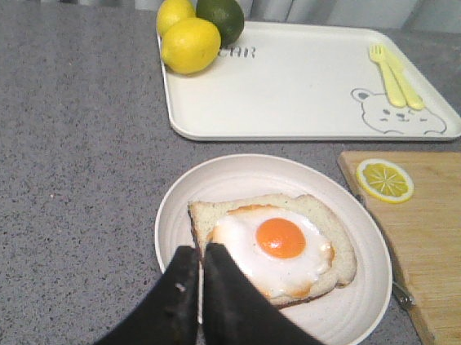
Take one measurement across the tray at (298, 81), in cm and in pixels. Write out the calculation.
Real size ≈ 37.2 cm
Edges: (164, 80), (427, 81)
Size in the image = √((427 - 164)² + (81 - 80)²) = 263 px
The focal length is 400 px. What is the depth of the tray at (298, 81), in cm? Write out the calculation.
Depth = focal length × real size / size in the image = 400 × 37.2 / 263 = 56.6 cm
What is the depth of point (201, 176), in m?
0.383
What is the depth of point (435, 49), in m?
0.665
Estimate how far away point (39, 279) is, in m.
0.313
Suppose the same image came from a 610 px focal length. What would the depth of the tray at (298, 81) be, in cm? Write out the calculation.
Depth = focal length × real size / size in the image = 610 × 37.2 / 263 = 86.3 cm
